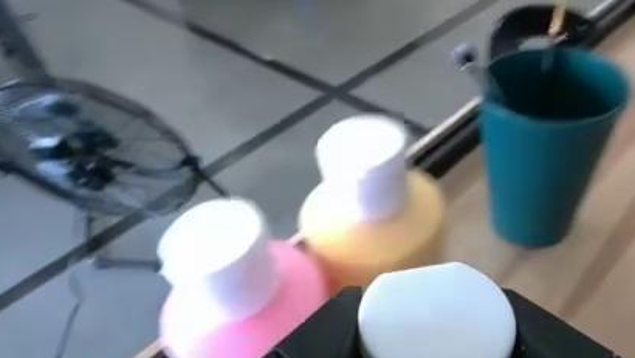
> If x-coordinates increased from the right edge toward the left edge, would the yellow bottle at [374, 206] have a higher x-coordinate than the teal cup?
yes
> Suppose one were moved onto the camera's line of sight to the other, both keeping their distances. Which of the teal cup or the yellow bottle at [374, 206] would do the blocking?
the yellow bottle
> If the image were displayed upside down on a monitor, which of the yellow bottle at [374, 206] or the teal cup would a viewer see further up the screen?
the yellow bottle
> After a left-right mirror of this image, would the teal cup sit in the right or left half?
left
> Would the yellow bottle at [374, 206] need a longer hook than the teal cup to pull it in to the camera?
no
